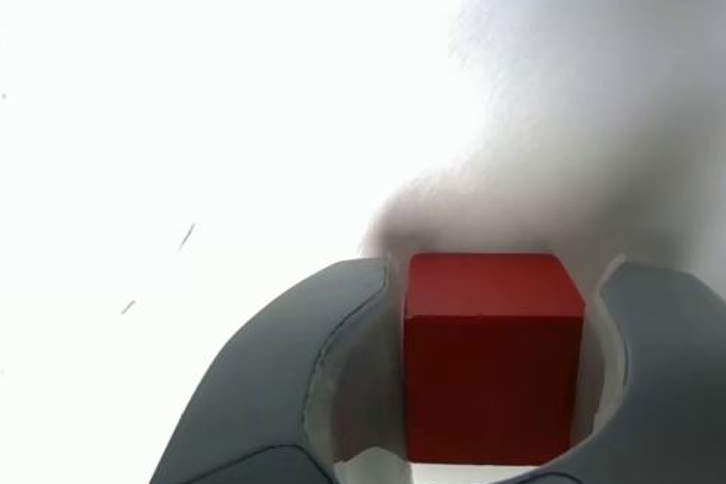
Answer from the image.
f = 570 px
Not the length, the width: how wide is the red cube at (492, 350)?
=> 3.5 cm
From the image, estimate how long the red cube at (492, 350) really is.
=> 5.2 cm
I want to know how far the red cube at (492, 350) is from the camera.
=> 11.6 cm
